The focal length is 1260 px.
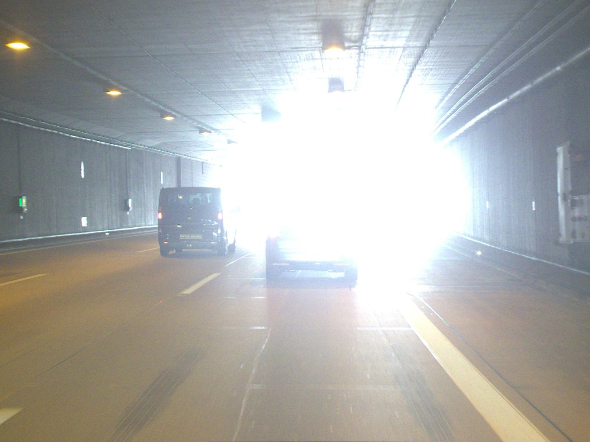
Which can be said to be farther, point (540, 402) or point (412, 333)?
point (412, 333)

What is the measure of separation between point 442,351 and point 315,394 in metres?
3.31

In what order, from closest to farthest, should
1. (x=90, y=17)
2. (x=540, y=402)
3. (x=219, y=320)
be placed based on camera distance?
(x=540, y=402), (x=219, y=320), (x=90, y=17)

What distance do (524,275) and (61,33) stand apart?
35.8 feet

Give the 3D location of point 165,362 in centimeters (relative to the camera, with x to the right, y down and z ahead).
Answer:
(-125, 136, 1222)

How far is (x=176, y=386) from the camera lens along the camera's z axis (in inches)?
418

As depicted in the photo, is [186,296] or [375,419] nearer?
[375,419]

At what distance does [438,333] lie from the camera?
15.0 meters

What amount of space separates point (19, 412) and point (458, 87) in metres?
32.6

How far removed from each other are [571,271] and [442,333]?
11722 mm

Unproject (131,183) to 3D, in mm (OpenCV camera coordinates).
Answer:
(-8190, -1846, 63297)

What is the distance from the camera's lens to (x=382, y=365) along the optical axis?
39.9ft

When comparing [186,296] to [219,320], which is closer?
[219,320]

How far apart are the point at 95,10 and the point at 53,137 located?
26551 mm

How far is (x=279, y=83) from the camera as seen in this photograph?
3759cm

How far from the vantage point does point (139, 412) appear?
9371 mm

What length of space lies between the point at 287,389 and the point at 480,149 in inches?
1435

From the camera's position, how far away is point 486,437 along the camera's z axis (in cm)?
839

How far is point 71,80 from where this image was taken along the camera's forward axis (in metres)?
34.9

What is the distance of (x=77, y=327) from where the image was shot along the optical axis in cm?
1555

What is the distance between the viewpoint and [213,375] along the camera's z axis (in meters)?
11.3

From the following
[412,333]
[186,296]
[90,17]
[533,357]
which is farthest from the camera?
[90,17]

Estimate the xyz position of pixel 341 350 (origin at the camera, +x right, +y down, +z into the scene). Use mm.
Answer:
(491, 1365, 13441)
